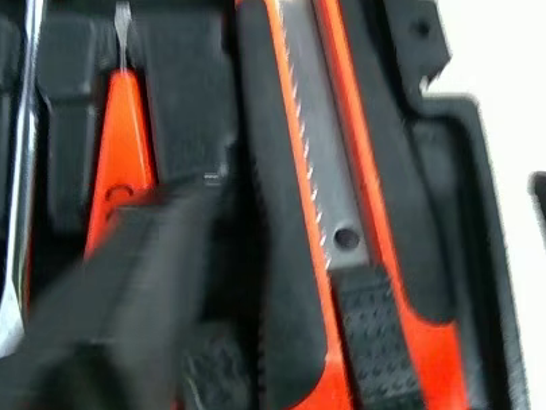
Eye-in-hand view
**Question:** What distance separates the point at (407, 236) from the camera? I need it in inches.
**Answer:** 4.2in

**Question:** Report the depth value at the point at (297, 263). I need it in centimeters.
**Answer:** 10.3cm

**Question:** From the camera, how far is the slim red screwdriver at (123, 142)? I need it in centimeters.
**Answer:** 11.4cm

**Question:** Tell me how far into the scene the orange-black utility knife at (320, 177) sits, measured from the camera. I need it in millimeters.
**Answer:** 113mm

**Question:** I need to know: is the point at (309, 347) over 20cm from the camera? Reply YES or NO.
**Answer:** NO

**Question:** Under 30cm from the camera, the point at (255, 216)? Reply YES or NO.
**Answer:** YES

